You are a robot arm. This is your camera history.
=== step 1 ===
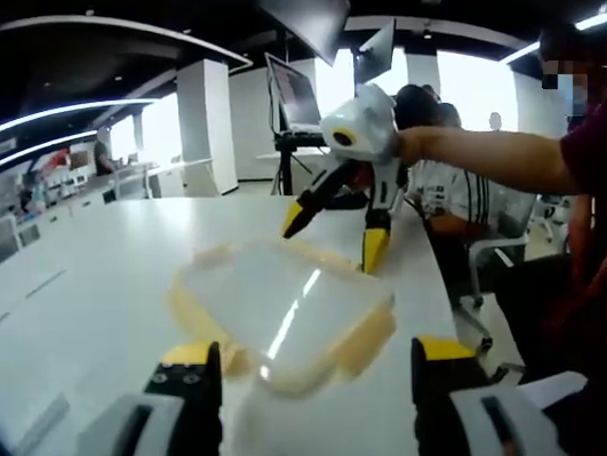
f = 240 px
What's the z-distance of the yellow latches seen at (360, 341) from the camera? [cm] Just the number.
17
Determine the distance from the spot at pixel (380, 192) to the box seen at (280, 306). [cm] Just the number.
16
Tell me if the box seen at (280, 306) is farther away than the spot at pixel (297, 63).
No
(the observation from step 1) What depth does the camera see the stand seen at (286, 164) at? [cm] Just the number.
79
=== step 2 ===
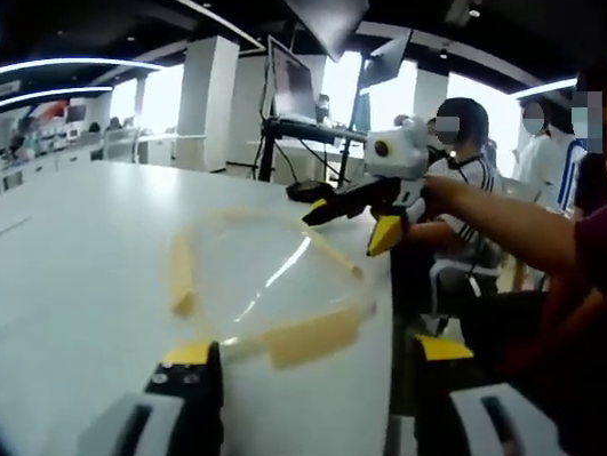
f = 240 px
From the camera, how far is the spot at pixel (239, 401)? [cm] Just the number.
10
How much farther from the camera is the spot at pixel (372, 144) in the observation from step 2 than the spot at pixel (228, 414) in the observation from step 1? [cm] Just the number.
18
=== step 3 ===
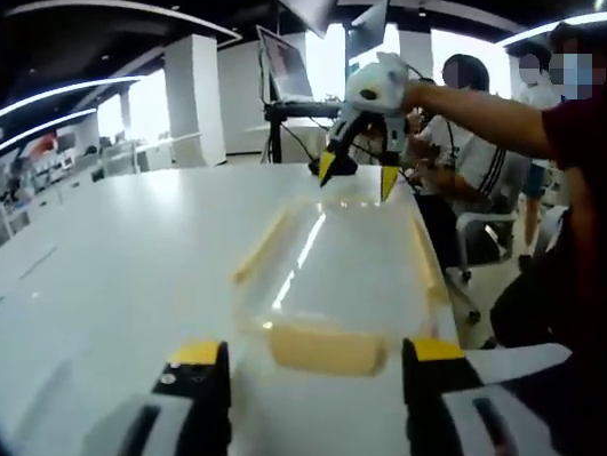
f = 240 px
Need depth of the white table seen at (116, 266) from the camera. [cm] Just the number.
22
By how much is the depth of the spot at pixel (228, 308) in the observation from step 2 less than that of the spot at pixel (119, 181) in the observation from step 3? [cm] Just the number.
51
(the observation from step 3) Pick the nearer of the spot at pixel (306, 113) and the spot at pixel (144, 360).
spot at pixel (144, 360)
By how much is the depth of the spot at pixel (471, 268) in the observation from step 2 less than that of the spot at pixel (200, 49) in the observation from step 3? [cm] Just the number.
242
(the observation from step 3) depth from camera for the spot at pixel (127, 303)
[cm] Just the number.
17
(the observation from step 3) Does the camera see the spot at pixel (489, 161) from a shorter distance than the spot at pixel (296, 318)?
No
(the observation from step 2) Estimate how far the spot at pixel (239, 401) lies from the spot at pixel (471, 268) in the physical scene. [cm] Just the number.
80
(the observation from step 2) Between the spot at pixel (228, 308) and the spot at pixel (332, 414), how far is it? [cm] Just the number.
11
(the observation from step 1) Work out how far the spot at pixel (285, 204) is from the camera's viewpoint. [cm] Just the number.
55
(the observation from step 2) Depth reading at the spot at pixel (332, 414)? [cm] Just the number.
10
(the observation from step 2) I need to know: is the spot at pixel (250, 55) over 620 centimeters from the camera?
No
